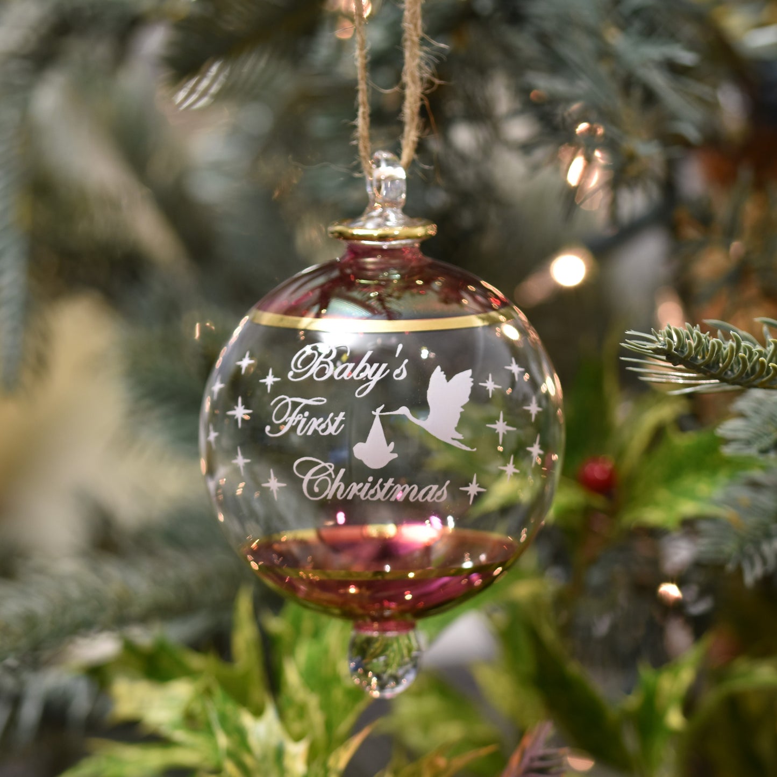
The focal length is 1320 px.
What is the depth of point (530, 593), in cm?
40.2
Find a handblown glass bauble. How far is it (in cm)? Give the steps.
Position in the image: (383, 436)
Edge pixels: (375, 693), (391, 157)
Size in the image = sqrt((391 - 375)^2 + (693 - 157)^2) = 536 px
True size: about 11.4 cm
Depth = focal length * true size / size in the image = 1320 * 11.4 / 536 = 28.1 cm
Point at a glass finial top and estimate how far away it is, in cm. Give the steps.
Position in the image: (384, 208)
Edge pixels: (377, 242), (394, 156)
Size in the image = sqrt((394 - 377)^2 + (242 - 156)^2) = 88 px
True size: about 1.9 cm
Depth = focal length * true size / size in the image = 1320 * 1.9 / 88 = 28.5 cm
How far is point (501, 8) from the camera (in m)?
0.369
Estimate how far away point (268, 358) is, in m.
0.282
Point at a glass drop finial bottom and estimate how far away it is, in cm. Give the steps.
Position in the image: (384, 657)
Edge pixels: (373, 698), (394, 622)
Size in the image = sqrt((394 - 373)^2 + (698 - 622)^2) = 79 px
True size: about 1.8 cm
Depth = focal length * true size / size in the image = 1320 * 1.8 / 79 = 30.1 cm
